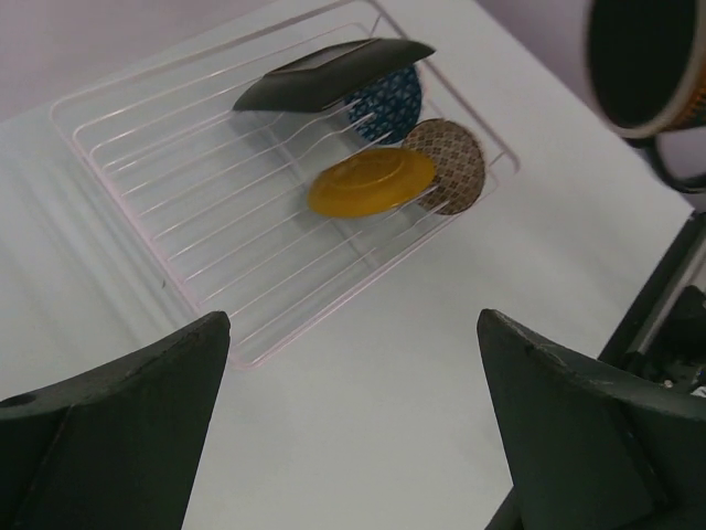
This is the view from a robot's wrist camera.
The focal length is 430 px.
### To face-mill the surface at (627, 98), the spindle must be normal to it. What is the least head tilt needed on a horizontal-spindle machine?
29°

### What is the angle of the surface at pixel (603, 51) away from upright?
12°

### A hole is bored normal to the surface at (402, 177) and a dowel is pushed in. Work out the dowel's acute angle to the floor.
71°

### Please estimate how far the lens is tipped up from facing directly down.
25°

